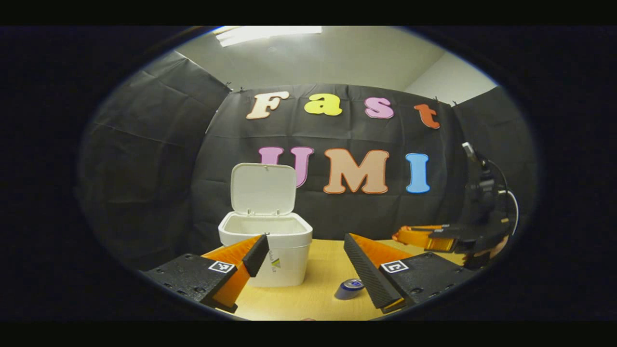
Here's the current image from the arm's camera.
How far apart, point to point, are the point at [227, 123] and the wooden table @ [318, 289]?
112.9 centimetres
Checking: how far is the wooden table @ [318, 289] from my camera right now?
It's about 33.7 centimetres away.
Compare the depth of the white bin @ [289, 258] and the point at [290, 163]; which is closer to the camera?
The white bin @ [289, 258] is the nearer one.
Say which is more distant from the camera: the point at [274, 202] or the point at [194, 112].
That's the point at [194, 112].
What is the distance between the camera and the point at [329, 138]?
Somewhere near 78.2 centimetres.
